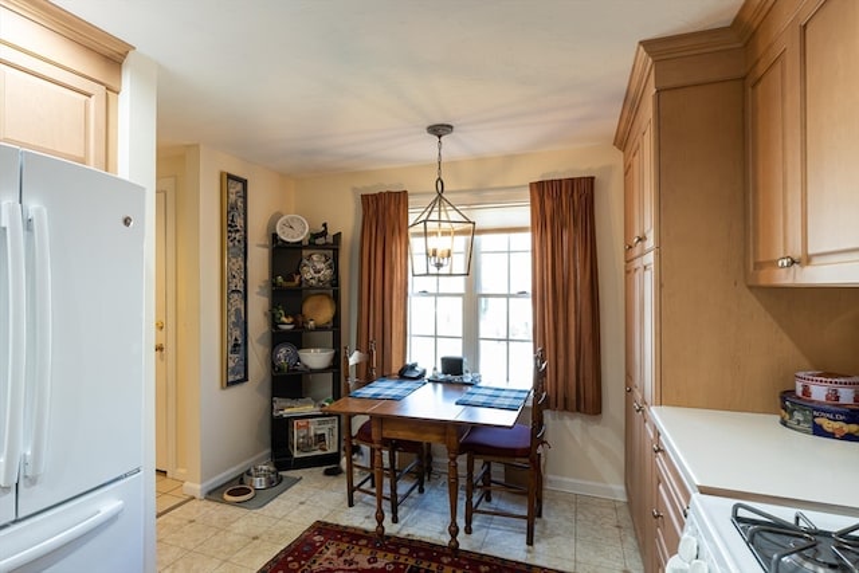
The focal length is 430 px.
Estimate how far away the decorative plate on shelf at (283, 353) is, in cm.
360.2
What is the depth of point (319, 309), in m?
3.732
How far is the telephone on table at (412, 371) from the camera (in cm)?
330.1
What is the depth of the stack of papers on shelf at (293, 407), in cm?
356.1
